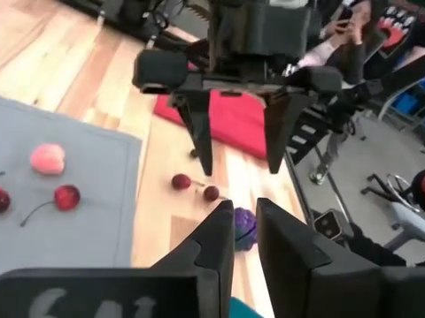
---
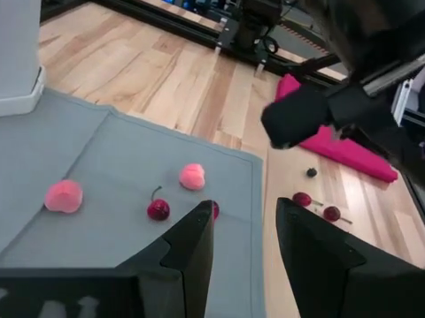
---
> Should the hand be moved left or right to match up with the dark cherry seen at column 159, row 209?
Left
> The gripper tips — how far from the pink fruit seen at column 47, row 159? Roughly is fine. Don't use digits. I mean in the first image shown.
Two hundred fifty-five millimetres
